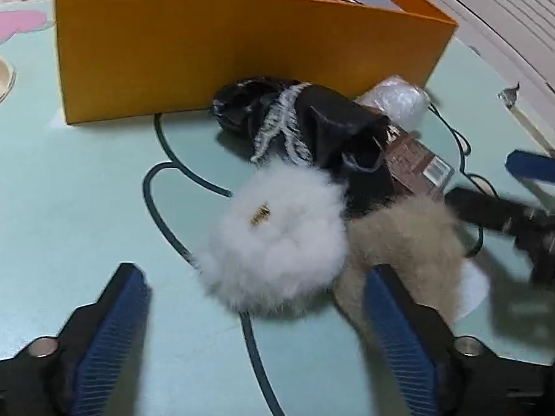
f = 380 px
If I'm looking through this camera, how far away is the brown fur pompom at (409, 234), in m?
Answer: 0.116
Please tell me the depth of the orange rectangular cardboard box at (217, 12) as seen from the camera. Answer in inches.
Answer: 6.2
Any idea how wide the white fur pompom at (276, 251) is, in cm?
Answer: 4.1
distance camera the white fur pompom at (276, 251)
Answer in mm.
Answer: 116
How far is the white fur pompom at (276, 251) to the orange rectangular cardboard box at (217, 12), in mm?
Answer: 107
